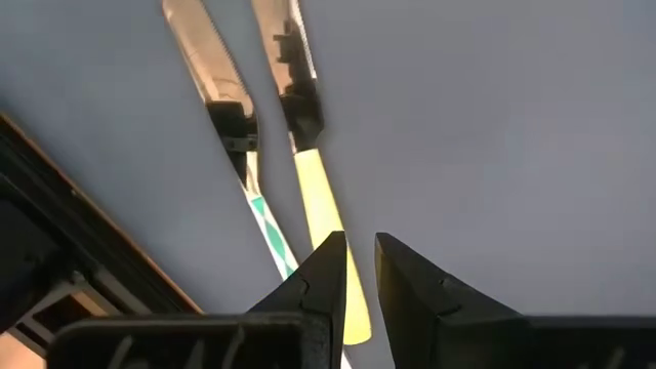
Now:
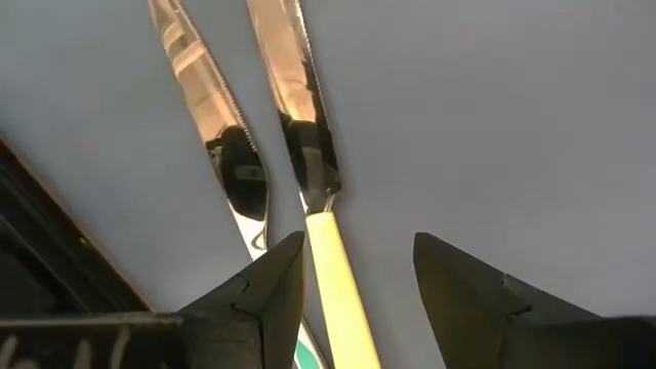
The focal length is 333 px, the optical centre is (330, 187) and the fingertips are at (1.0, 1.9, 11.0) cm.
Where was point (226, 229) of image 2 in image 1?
[220, 175]
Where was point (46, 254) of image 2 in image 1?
[43, 207]
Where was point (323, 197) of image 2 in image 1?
[309, 137]
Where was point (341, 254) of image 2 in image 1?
[327, 187]
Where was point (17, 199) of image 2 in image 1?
[8, 154]
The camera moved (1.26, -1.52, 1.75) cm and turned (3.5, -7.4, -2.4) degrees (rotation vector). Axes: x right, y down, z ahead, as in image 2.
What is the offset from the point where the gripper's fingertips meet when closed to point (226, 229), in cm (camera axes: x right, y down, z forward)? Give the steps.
In image 1: (220, 175)
Lens distortion: small
With the camera's turn undone = (220, 175) rotated by (-3.5, 7.4, 2.4) degrees = (266, 192)
Parallax in x = 266 − 226 = 40 px
Pixels from centre = 266 − 330 = -64 px
Depth = (focal length × move right − pixels from centre × move ahead) ÷ parallax = (333 × 1.26 − (-64) × 1.75) ÷ 40 = (419.58 − (-112)) ÷ 40 = 531.58 ÷ 40 = 13.3 cm
Right of the camera = (x − centre x) × depth ÷ focal length = (226 − 330) × 13.3 ÷ 333 = -4.2 cm
Down from the camera = (y − centre y) × depth ÷ focal length = (229 − 187) × 13.3 ÷ 333 = 1.7 cm
From the fingertips = (right, down, depth) − fingertips = (-4.2, 1.7, 13.3) − (1.0, 1.9, 11.0) = (-5.2, -0.2, 2.3) cm
Would the fingertips close on that exact spot? no
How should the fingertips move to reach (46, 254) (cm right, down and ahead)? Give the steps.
In image 1: (43, 207)
Lens distortion: small
With the camera's turn undone = (43, 207) rotated by (-3.5, 7.4, 2.4) degrees = (109, 215)
Parallax in x = 109 − 46 = 63 px
Pixels from centre = 109 − 330 = -221 px
Depth = (focal length × move right − pixels from centre × move ahead) ÷ parallax = (333 × 1.26 − (-221) × 1.75) ÷ 63 = (419.58 − (-386.75)) ÷ 63 = 806.33 ÷ 63 = 12.8 cm
Right of the camera ≈ -11.1 cm
Down from the camera ≈ 2.6 cm
From the fingertips = (right, down, depth) − fingertips = (-11.1, 2.6, 12.8) − (1.0, 1.9, 11.0) = (-12.1, 0.7, 1.8) cm
Would the fingertips close on that exact spot? no
